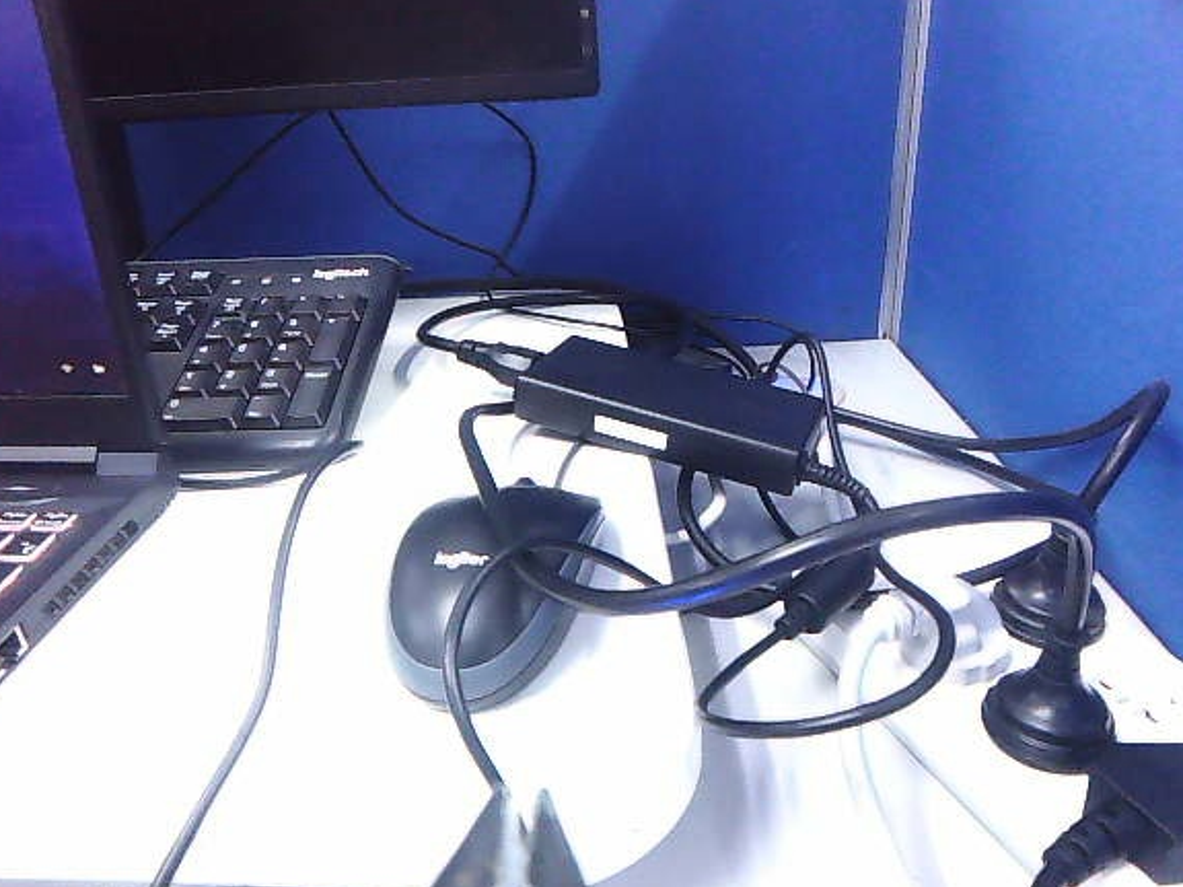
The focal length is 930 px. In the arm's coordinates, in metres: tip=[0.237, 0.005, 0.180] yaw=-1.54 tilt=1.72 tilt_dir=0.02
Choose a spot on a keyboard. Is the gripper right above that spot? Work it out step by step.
Keyboard: pixel (266, 336)
Going straight down, the gripper lands: below the image
Gap right in the image: about -0.167 m
Gap up in the image: about 0.365 m
Image right, in the arm's axes = (cos(yaw), sin(yaw)) = (cos(-1.54), sin(-1.54)) = (0.031, -1.000)
Image up, in the arm's axes = (-sin(yaw), cos(yaw)) = (1.000, 0.031)
Move = gap right * image right + gap up * image up = -0.167 * (0.031, -1.000) + 0.365 * (1.000, 0.031) = (0.360, 0.178) m
New position = tip + move = (0.237, 0.005) + (0.360, 0.178) = (0.597, 0.183) m
Distance to move = sqrt(0.360^2 + 0.178^2) = 0.402 m
Lined up (within 0.02 m)? 0.402 >= 0.02, so no
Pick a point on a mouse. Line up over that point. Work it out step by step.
Mouse: pixel (482, 595)
Going straight down, the gripper lands: below the image
Gap right in the image: about -0.033 m
Gap up in the image: about 0.157 m
Image right, in the arm's axes = (cos(yaw), sin(yaw)) = (cos(-1.54), sin(-1.54)) = (0.031, -1.000)
Image up, in the arm's axes = (-sin(yaw), cos(yaw)) = (1.000, 0.031)
Move = gap right * image right + gap up * image up = -0.033 * (0.031, -1.000) + 0.157 * (1.000, 0.031) = (0.156, 0.038) m
New position = tip + move = (0.237, 0.005) + (0.156, 0.038) = (0.393, 0.043) m
Distance to move = sqrt(0.156^2 + 0.038^2) = 0.161 m
Lined up before moving (within 0.02 m)? 0.161 >= 0.02, so no
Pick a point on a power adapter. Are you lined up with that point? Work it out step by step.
Power adapter: pixel (665, 414)
Going straight down, the gripper lands: below the image
Gap right in the image: about 0.025 m
Gap up in the image: about 0.294 m
Image right, in the arm's axes = (cos(yaw), sin(yaw)) = (cos(-1.54), sin(-1.54)) = (0.031, -1.000)
Image up, in the arm's axes = (-sin(yaw), cos(yaw)) = (1.000, 0.031)
Move = gap right * image right + gap up * image up = 0.025 * (0.031, -1.000) + 0.294 * (1.000, 0.031) = (0.295, -0.016) m
New position = tip + move = (0.237, 0.005) + (0.295, -0.016) = (0.532, -0.011) m
Distance to move = sqrt(0.295^2 + (-0.016)^2) = 0.295 m
Lined up (within 0.02 m)? 0.295 >= 0.02, so no
